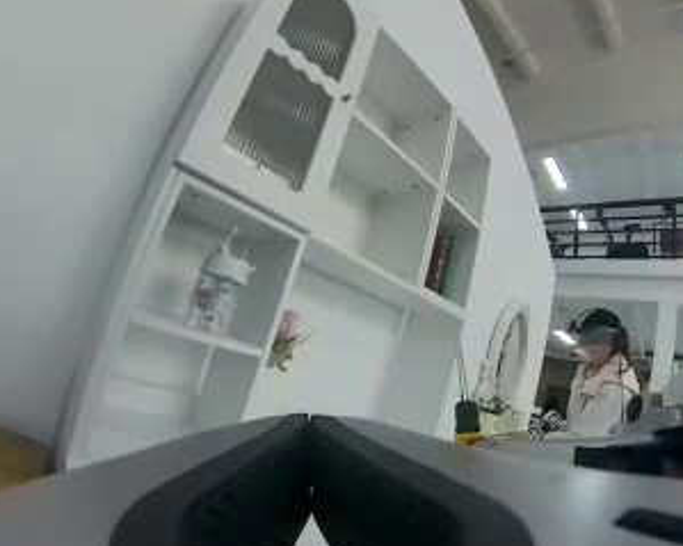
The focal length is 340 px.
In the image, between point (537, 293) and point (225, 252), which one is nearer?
point (225, 252)

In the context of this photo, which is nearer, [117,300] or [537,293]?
[117,300]

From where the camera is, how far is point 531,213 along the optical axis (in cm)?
225.6

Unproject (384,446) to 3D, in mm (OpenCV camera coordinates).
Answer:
(13, 49, 92)

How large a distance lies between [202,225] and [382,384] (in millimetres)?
862

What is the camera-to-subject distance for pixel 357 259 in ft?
2.65

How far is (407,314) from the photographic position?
51.33 inches

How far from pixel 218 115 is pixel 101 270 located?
416 mm

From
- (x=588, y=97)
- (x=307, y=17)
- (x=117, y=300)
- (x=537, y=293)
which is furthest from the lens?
(x=588, y=97)

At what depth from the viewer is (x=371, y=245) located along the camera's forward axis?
1131mm

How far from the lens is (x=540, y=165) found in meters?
5.63

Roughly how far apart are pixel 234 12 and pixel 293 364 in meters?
1.03

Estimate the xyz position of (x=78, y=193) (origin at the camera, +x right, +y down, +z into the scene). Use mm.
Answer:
(-548, -162, 592)

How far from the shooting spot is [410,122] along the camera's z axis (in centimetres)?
118.7

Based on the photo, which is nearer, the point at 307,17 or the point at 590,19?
the point at 307,17

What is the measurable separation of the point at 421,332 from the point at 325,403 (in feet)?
1.40

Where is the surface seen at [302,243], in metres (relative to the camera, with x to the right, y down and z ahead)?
(-0.078, -0.060, 0.692)

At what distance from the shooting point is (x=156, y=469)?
73mm

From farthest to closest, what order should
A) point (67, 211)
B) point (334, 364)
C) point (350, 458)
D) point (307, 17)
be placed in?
point (334, 364)
point (307, 17)
point (67, 211)
point (350, 458)

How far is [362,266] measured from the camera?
835mm

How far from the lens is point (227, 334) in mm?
629

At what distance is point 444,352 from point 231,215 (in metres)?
0.85

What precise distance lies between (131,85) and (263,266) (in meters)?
0.53
